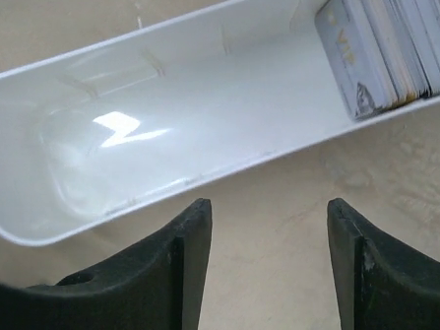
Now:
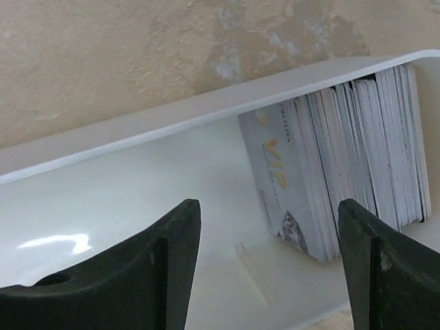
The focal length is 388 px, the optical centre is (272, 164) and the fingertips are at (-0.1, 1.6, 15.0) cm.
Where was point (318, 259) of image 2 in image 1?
[383, 107]
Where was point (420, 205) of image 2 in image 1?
out of view
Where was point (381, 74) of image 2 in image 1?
out of view
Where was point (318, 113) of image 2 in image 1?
out of view
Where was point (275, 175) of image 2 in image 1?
[346, 59]
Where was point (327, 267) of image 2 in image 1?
[389, 110]
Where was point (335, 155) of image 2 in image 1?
[382, 25]
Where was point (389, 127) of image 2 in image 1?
[420, 3]
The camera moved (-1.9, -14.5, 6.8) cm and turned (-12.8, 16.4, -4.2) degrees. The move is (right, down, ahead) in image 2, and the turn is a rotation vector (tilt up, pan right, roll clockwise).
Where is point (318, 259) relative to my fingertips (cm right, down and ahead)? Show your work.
In image 1: (383, 107)
Lens distortion: small
Corrected for the turn = (383, 107) rotated by (12.8, -16.4, 4.2) degrees = (279, 22)
Disparity in y = 22 - 259 = -237 px
Pixels from centre = 22 - 164 = -142 px
Depth = (focal length * move down - pixels from centre * move ahead) / disparity = (388 * (-14.5) - (-142) * 6.8) / (-237) = (-5626 - (-965.6)) / (-237) = -4660.4 / (-237) = 19.7 cm
Right of the camera = (x - centre x) * depth / focal length = (318 - 272) * 19.7 / 388 = 2.3 cm
Down from the camera = (y - centre y) * depth / focal length = (259 - 164) * 19.7 / 388 = 4.8 cm
From the fingertips = (right, down, depth) - fingertips = (2.3, 4.8, 19.7) - (-0.1, 1.6, 15.0) = (2.4, 3.2, 4.7) cm
Between the fingers? no
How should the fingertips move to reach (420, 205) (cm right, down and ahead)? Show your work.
In image 1: out of view, so can't triangulate
Estimated depth ≈ 20.3 cm
Right of the camera = (x - centre x) * depth / focal length = (420 - 272) * 20.3 / 388 = 7.7 cm
Down from the camera = (y - centre y) * depth / focal length = (205 - 164) * 20.3 / 388 = 2.1 cm
From the fingertips = (right, down, depth) - fingertips = (7.7, 2.1, 20.3) - (-0.1, 1.6, 15.0) = (7.8, 0.5, 5.3) cm
Between the fingers? no
